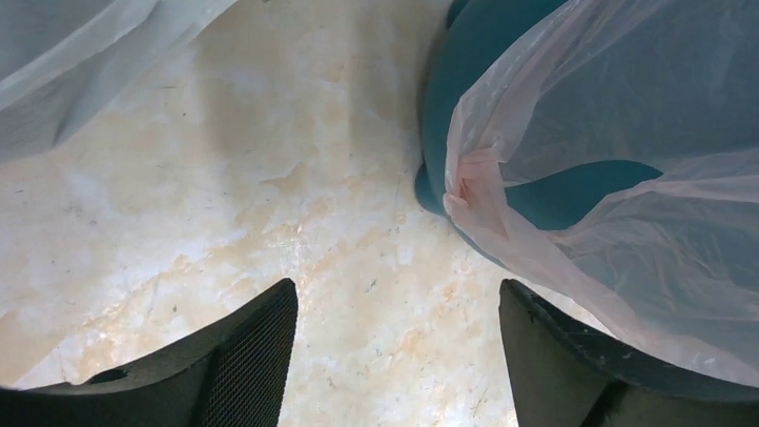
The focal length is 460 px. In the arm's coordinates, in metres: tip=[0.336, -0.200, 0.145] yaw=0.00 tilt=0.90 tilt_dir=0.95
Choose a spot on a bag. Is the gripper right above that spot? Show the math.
Bag: pixel (671, 75)
Going straight down, the gripper lands at: (261, 234)
Error right in the image ~ 0.064 m
Error up in the image ~ 0.068 m
Image right, in the arm's axes = (cos(yaw), sin(yaw)) = (cos(0.00), sin(0.00)) = (1.000, 0.000)
Image up, in the arm's axes = (-sin(yaw), cos(yaw)) = (0.000, 1.000)
Move = error right * image right + error up * image up = 0.064 * (1.000, 0.000) + 0.068 * (0.000, 1.000) = (0.064, 0.068) m
New position = tip + move = (0.336, -0.200) + (0.064, 0.068) = (0.400, -0.132) m
Distance to move = sqrt(0.064**2 + 0.068**2) = 0.093 m
Lined up (within 0.02 m)? 0.093 >= 0.02, so no
